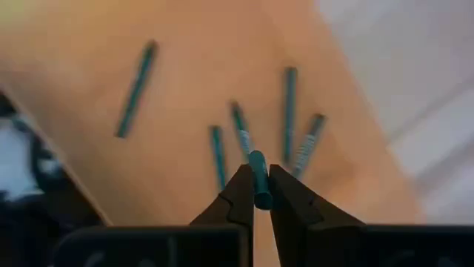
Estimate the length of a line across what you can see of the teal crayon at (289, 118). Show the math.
Real span ≈ 8.7 cm
Edge pixels: (288, 165), (291, 67)
Span in the image = √((291 - 288)² + (165 - 67)²) = 98 px
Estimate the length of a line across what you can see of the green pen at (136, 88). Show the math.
Real span ≈ 9.0 cm
Edge pixels: (120, 137), (153, 40)
Span in the image = √((153 - 120)² + (137 - 40)²) = 102 px
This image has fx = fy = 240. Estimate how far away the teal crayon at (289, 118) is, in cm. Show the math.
Depth = focal length × real span / span in the image = 240 × 8.7 / 98 = 21.3 cm
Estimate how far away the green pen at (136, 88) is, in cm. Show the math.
Depth = focal length × real span / span in the image = 240 × 9.0 / 102 = 21.2 cm
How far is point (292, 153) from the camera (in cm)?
21.8
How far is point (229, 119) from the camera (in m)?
0.21
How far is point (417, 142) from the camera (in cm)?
21.9
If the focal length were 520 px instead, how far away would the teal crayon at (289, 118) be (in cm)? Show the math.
Depth = focal length × real span / span in the image = 520 × 8.7 / 98 = 46.2 cm
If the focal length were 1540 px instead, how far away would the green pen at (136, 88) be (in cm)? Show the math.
Depth = focal length × real span / span in the image = 1540 × 9.0 / 102 = 135.9 cm
